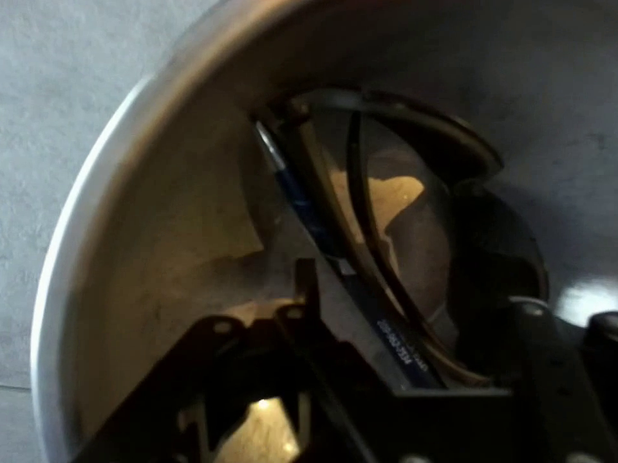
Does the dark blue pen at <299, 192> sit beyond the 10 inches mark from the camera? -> no
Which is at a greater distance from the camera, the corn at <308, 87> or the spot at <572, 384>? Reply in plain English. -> The camera can't see the corn from here.
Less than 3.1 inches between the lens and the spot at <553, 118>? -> no
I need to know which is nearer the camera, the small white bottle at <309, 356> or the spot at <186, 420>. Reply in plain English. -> I can't see the small white bottle here.
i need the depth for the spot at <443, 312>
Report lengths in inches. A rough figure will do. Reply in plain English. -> About 8 inches.
